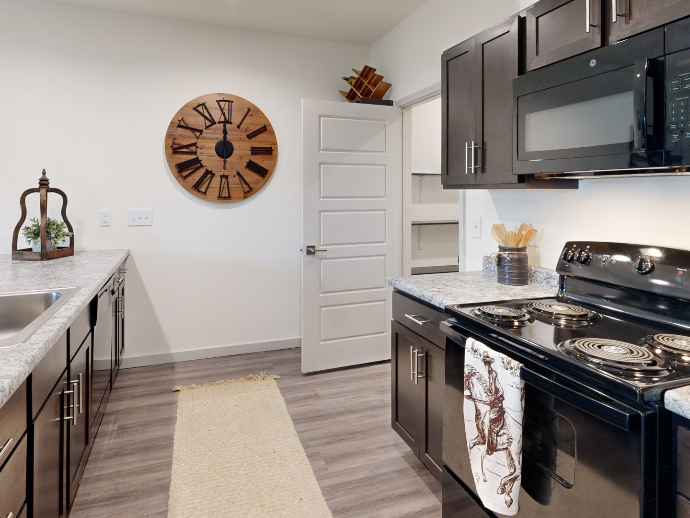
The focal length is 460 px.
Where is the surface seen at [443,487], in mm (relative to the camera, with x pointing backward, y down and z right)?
(-1664, 826, 354)

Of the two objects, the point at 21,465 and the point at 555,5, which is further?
the point at 555,5

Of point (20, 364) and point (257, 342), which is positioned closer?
point (20, 364)

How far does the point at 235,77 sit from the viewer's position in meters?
3.52

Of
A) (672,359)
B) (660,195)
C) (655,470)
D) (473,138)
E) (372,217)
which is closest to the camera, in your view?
(655,470)

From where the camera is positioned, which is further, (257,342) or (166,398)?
(257,342)

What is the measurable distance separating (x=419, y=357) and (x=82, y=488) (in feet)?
5.14

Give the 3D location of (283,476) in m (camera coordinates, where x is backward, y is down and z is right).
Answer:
(-2.05, 0.98, -0.28)

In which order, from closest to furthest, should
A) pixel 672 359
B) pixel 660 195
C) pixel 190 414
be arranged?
pixel 672 359 → pixel 660 195 → pixel 190 414

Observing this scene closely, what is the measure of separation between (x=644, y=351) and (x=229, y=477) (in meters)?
1.72

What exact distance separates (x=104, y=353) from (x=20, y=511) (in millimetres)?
2175

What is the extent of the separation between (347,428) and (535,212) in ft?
4.86

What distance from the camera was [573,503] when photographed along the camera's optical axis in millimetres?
1116

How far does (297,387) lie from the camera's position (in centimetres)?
306

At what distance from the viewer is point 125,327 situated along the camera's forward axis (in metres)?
3.38

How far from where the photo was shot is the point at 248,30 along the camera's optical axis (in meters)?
3.52

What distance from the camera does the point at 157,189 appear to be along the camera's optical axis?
3.36m

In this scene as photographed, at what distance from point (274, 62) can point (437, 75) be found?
54.5 inches

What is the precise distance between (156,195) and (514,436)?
9.78 feet

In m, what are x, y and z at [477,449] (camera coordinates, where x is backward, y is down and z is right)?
(-1.38, 0.57, 0.39)

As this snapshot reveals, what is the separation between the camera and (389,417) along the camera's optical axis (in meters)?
2.63

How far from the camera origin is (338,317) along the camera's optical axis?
11.0 ft

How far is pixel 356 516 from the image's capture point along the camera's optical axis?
5.90 feet
